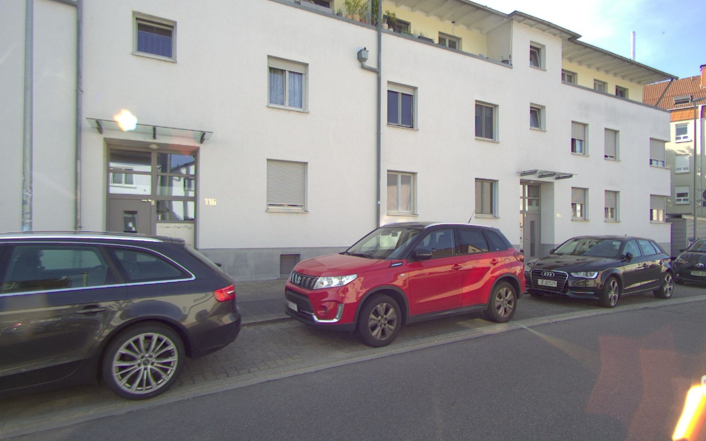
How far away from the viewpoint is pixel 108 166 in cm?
1090

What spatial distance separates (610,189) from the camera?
59.7ft

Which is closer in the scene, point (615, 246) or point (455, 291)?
point (455, 291)

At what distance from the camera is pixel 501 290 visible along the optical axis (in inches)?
252

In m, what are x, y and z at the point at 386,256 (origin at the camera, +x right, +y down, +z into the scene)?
(0.46, 0.47, 5.14)

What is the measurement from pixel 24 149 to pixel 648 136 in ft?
81.7

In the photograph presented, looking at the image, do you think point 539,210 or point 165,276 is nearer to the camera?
point 165,276

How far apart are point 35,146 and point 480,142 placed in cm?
1295

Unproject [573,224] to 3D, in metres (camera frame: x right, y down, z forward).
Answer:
(9.51, 0.17, 16.62)

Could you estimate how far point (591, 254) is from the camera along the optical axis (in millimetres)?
8097

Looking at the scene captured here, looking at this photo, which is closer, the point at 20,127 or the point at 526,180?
the point at 20,127

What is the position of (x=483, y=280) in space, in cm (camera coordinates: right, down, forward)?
(205, 92, 603)

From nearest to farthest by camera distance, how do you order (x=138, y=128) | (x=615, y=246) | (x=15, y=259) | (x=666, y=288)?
(x=15, y=259) < (x=615, y=246) < (x=138, y=128) < (x=666, y=288)

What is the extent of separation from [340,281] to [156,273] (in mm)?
2087

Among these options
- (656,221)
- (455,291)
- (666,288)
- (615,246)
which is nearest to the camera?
(455,291)

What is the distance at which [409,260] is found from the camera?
17.6 ft

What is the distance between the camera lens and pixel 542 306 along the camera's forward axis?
7433 millimetres

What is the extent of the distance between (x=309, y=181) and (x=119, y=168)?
477 cm

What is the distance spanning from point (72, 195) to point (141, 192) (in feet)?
4.95

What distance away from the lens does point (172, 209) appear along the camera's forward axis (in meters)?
11.3

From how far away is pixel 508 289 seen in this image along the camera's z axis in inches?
251

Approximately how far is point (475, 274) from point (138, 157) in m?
10.7

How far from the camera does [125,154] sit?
11.6 meters
